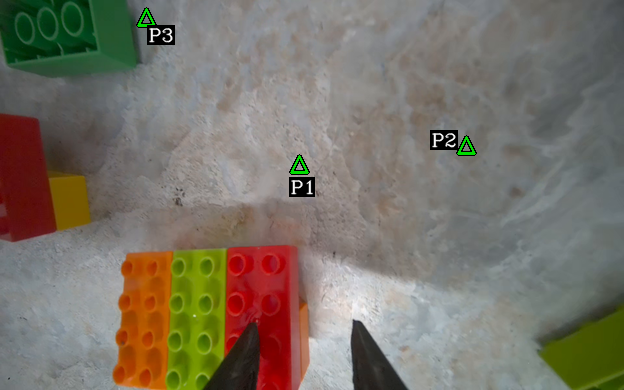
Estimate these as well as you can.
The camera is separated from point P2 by 10.3 cm.
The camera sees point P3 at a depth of 12.2 cm.
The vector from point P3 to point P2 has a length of 18.1 cm.
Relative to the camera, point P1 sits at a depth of 12.2 cm.
